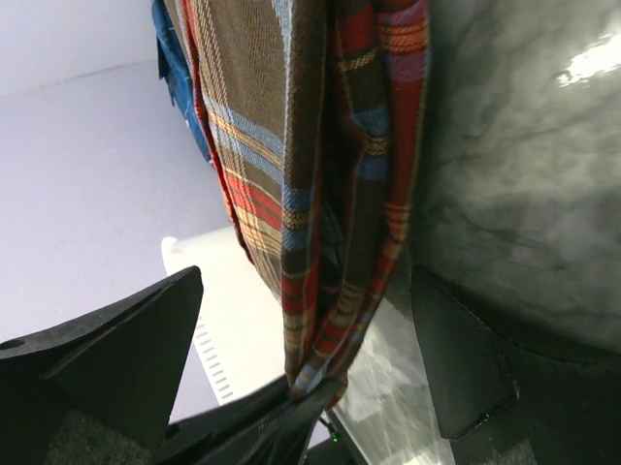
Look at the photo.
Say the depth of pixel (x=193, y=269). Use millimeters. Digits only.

143

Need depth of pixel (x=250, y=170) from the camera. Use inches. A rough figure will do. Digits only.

6

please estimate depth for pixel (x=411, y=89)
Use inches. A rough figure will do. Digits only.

3

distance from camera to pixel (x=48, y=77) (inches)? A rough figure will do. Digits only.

28

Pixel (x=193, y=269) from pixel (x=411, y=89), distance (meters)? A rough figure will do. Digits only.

0.10

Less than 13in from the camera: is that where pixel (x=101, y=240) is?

no

